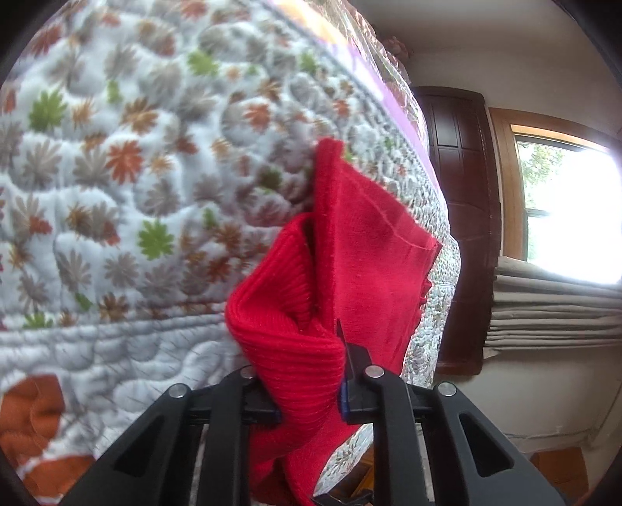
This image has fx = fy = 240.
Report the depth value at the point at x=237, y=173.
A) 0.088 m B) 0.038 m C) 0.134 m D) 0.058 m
A
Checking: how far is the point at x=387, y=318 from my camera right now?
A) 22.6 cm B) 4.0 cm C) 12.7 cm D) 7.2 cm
A
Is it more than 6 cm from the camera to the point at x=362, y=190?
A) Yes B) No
A
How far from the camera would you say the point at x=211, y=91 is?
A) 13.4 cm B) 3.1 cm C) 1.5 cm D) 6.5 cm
D
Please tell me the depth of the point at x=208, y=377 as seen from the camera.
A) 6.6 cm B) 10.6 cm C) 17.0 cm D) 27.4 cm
B
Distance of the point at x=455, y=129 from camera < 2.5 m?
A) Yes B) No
A
